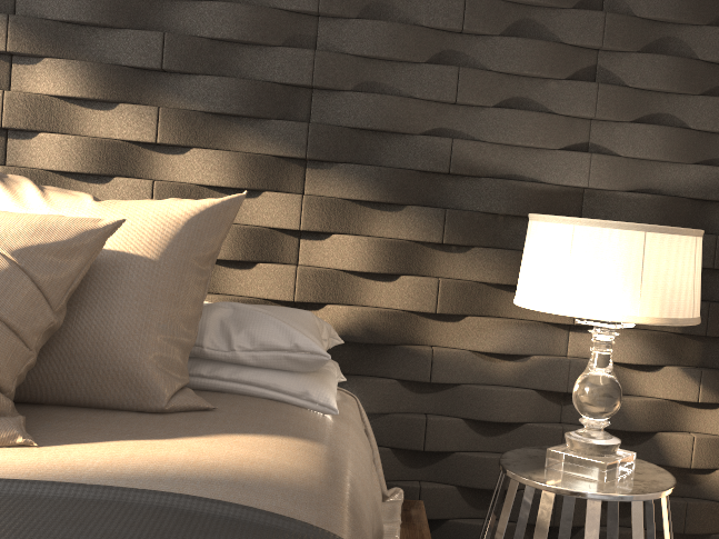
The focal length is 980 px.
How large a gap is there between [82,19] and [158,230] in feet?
2.78

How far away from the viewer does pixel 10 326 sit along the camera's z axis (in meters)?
1.83

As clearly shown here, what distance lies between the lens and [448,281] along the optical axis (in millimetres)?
2761

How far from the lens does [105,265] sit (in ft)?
6.86

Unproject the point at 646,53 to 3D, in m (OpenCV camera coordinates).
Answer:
(0.82, -0.62, 2.73)

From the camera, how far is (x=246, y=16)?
271cm

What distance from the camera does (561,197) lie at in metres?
2.78

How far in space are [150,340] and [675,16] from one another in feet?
5.59

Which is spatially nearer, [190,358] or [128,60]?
[190,358]

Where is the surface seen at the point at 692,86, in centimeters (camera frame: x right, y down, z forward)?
(96, -53, 274)

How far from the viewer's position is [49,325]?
6.27ft

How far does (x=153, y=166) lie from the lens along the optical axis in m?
2.78

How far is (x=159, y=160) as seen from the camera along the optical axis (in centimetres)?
278

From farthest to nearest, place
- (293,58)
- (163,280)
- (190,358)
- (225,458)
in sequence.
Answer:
(293,58) > (190,358) > (163,280) > (225,458)

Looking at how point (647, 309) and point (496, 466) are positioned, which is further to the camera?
point (496, 466)

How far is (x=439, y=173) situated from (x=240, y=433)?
3.66ft

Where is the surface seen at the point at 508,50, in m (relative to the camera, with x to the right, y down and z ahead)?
(0.42, -0.62, 2.72)

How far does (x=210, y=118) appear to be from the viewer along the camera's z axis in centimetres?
275

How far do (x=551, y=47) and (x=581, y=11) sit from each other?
13 centimetres

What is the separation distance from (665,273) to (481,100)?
82cm

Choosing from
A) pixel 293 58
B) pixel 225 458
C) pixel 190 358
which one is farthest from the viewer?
pixel 293 58

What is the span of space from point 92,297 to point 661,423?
166cm

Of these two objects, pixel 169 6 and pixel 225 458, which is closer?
pixel 225 458
